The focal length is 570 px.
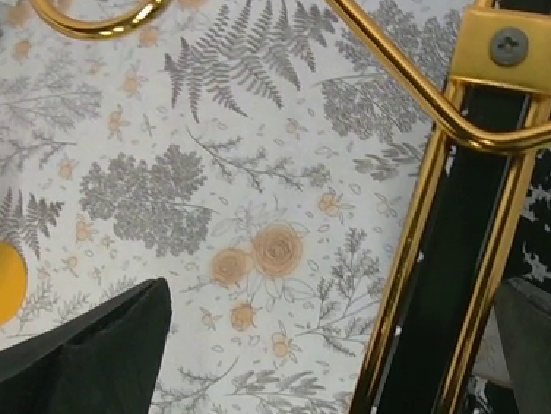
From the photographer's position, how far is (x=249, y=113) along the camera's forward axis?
454 millimetres

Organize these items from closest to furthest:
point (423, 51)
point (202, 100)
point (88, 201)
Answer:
point (423, 51) < point (202, 100) < point (88, 201)

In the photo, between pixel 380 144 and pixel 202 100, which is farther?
pixel 202 100

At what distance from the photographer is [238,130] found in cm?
45.5

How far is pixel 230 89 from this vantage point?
1.521ft

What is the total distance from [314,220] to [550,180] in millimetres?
164

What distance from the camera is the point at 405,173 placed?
397mm

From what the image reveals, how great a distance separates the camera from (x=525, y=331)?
122 mm

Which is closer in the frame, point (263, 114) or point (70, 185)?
point (263, 114)

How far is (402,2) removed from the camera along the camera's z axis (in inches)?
16.39

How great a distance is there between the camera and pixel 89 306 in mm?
487

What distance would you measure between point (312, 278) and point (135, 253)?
0.153 metres

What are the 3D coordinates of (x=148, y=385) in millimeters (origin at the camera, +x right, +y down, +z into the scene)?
(-29, 41, 134)

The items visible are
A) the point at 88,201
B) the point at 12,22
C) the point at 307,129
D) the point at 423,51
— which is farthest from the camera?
the point at 12,22

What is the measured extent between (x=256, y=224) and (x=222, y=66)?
13.3 centimetres

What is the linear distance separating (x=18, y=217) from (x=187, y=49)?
0.214 m

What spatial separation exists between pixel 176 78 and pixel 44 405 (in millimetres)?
421

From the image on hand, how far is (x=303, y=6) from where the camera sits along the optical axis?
0.449 metres

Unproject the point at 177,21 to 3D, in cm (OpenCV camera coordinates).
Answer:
(-8.1, -15.6, 49.4)

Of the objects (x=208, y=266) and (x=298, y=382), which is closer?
(x=298, y=382)

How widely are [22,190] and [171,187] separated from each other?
0.506 ft

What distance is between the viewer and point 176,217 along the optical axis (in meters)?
0.466

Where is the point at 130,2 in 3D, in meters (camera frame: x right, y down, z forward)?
(-0.125, -0.178, 0.517)
